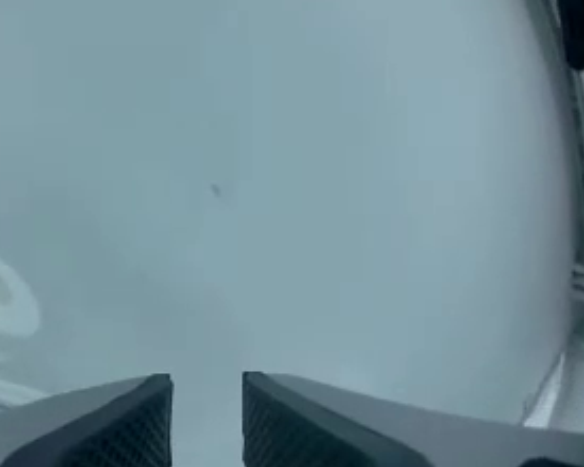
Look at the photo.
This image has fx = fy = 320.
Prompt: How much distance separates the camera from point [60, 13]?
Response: 27.8 cm.

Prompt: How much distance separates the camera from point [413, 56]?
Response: 63.5 cm.

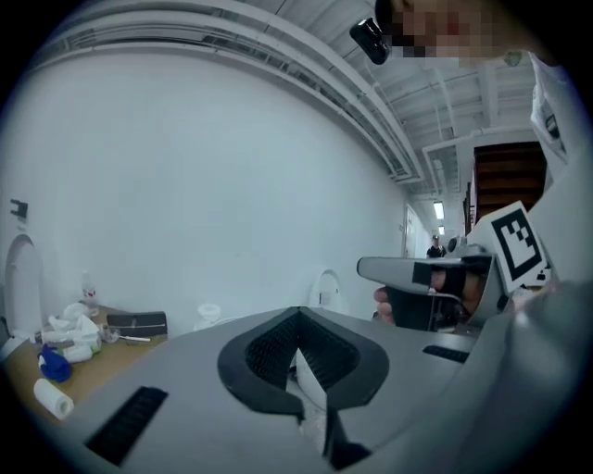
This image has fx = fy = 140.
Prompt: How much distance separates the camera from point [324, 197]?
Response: 111.5 cm.

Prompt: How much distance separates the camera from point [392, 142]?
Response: 125.7 cm.

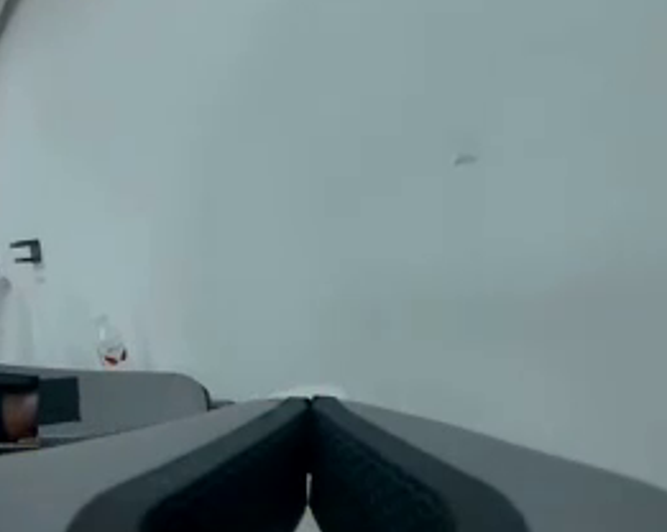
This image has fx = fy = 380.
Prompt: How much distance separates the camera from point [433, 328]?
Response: 48.7 cm.

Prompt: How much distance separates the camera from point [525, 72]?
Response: 37.1 cm.

